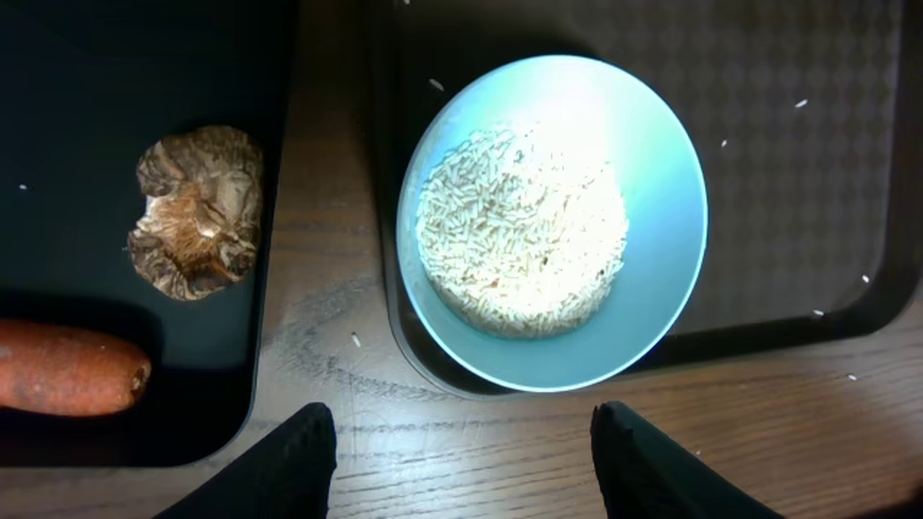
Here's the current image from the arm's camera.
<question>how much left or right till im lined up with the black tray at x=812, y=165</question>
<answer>Right by 18.7 centimeters</answer>
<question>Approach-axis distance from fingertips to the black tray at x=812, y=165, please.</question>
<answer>~17.6 centimeters</answer>
